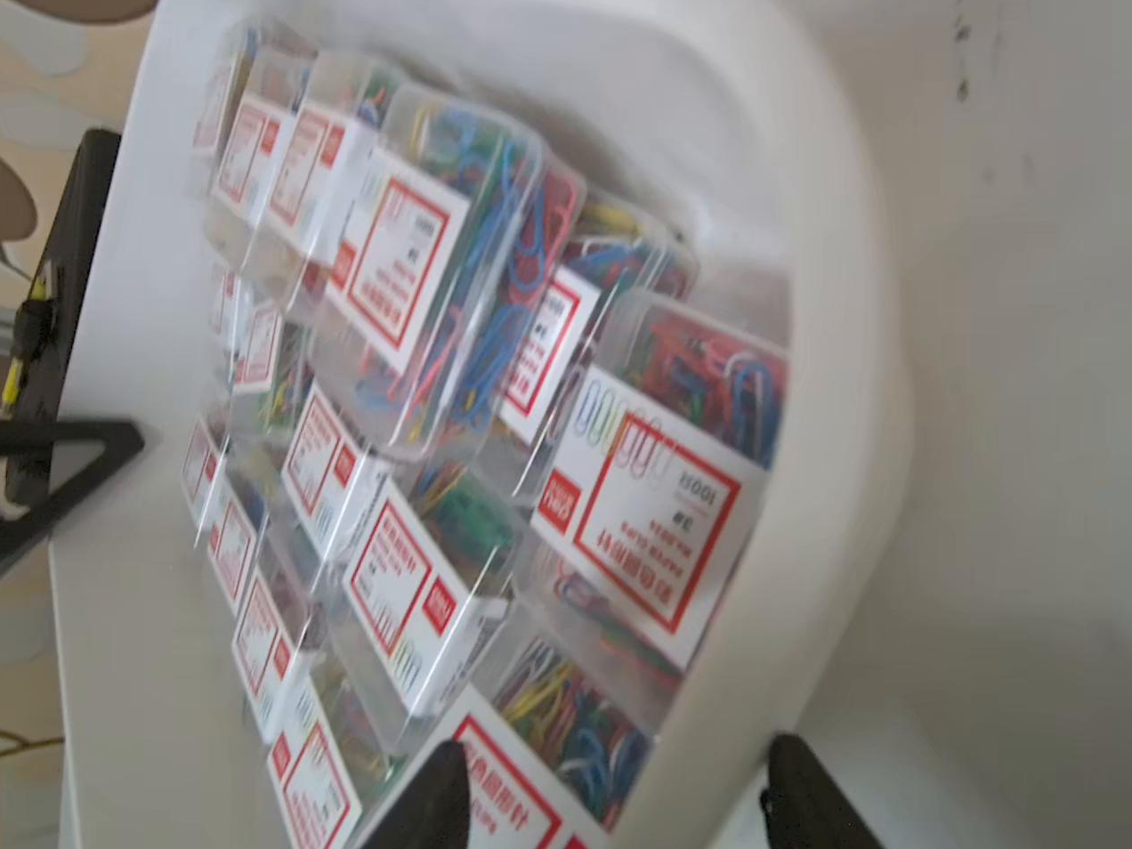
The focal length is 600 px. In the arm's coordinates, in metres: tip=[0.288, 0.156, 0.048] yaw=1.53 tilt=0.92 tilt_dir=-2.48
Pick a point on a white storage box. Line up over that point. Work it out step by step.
White storage box: pixel (578, 4)
Going straight down, the gripper lands at: (733, 727)
Offset right in the image: about 0.004 m
Offset up in the image: about 0.119 m
Image right, in the arm's axes = (cos(yaw), sin(yaw)) = (cos(1.53), sin(1.53)) = (0.041, 0.999)
Image up, in the arm's axes = (-sin(yaw), cos(yaw)) = (-0.999, 0.041)
Move = offset right * image right + offset up * image up = 0.004 * (0.041, 0.999) + 0.119 * (-0.999, 0.041) = (-0.119, 0.009) m
Goal = tip + move = (0.288, 0.156) + (-0.119, 0.009) = (0.169, 0.165) m
Distance to move = sqrt((-0.119)^2 + 0.009^2) = 0.119 m
Lined up already (within 0.02 m)? 0.119 >= 0.02, so no
